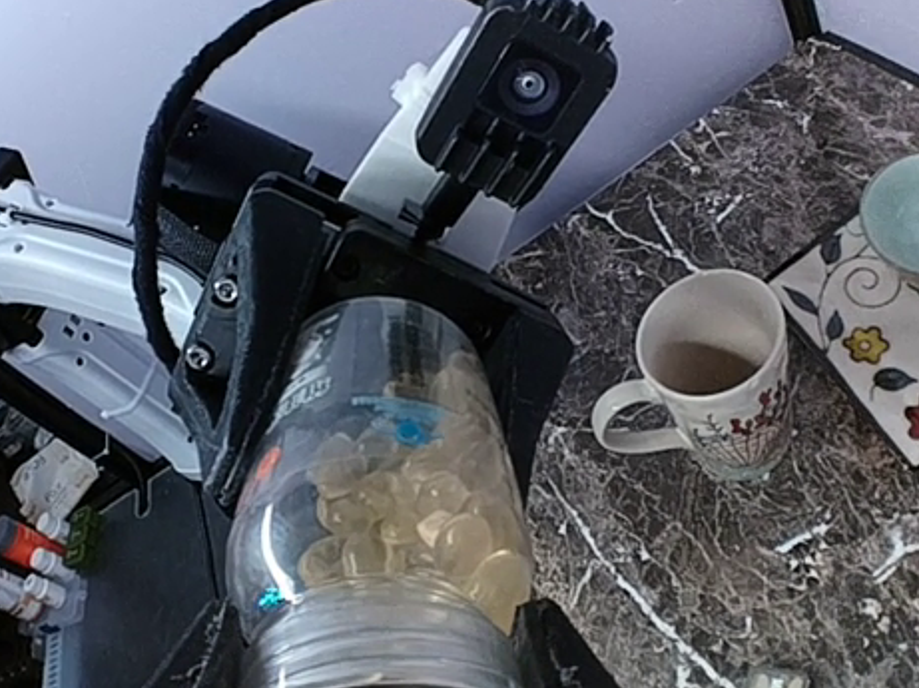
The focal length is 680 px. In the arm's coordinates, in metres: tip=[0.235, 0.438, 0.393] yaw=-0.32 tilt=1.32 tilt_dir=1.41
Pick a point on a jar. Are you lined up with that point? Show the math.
Jar: at (381, 563)
Where the gripper would land if it went straight down: (380, 633)
Error right in the picture ≈ 0.009 m
Error up in the picture ≈ 0.005 m
Picture right, in the arm's axes = (cos(yaw), sin(yaw)) = (cos(-0.32), sin(-0.32)) = (0.949, -0.315)
Picture up, in the arm's axes = (-sin(yaw), cos(yaw)) = (0.315, 0.949)
Move = error right · picture right + error up · picture up = 0.009 · (0.949, -0.315) + 0.005 · (0.315, 0.949) = (0.010, 0.002) m
New position = tip + move = (0.235, 0.438) + (0.010, 0.002) = (0.245, 0.440) m
Distance to move = √(0.010² + 0.002²) = 0.010 m
Lined up (within 0.02 m)? 0.010 < 0.02, so yes
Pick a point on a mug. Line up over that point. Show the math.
Mug: at (712, 334)
Where the gripper would land if it went straight down: (380, 633)
Error right in the picture ≈ 0.076 m
Error up in the picture ≈ 0.239 m
Picture right, in the arm's axes = (cos(yaw), sin(yaw)) = (cos(-0.32), sin(-0.32)) = (0.949, -0.315)
Picture up, in the arm's axes = (-sin(yaw), cos(yaw)) = (0.315, 0.949)
Move = error right · picture right + error up · picture up = 0.076 · (0.949, -0.315) + 0.239 · (0.315, 0.949) = (0.147, 0.203) m
New position = tip + move = (0.235, 0.438) + (0.147, 0.203) = (0.382, 0.641) m
Distance to move = √(0.147² + 0.203²) = 0.251 m
Lined up before the move (within 0.02 m)? 0.251 ≥ 0.02, so no
